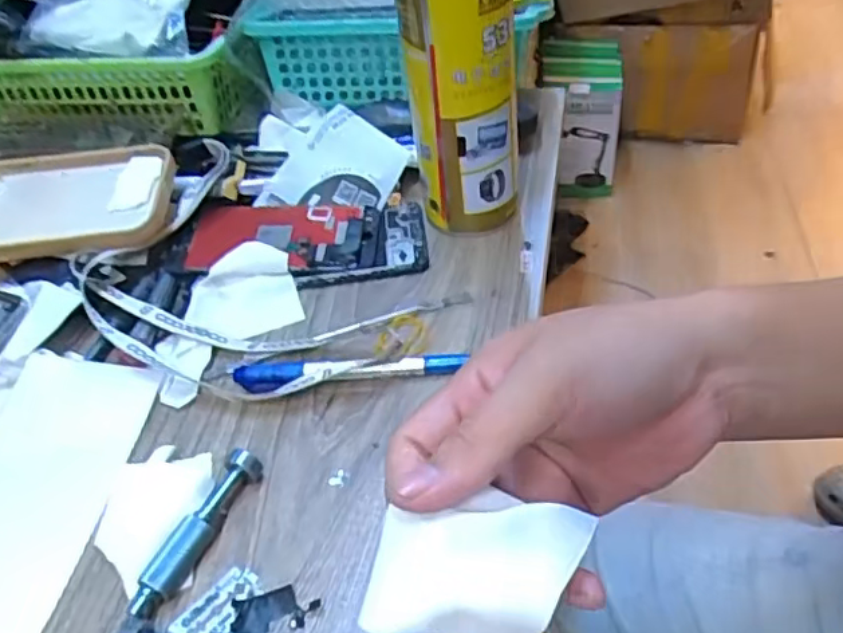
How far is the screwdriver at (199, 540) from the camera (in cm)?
34.0
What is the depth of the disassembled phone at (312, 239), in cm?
48.9
